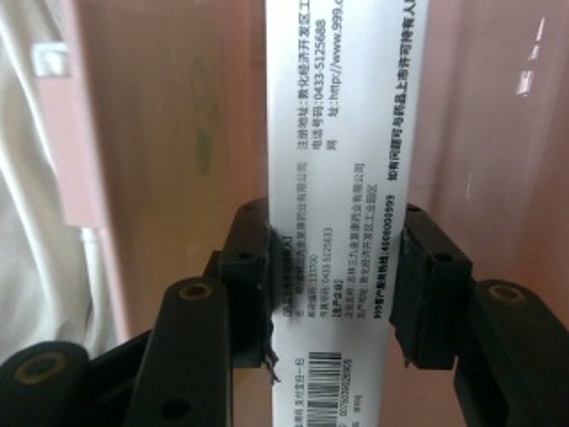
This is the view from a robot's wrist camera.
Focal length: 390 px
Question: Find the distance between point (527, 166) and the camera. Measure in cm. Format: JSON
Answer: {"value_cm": 19}

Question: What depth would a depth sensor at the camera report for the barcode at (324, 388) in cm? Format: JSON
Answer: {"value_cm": 10}

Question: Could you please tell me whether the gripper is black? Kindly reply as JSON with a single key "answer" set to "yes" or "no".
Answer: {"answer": "yes"}

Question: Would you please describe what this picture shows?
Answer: A black two-fingered gripper is holding a white package printed with Chinese text, above a pinkish surface, with some white material at the left edge.

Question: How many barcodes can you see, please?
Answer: One barcode

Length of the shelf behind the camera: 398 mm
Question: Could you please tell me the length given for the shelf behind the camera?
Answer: 398 mm

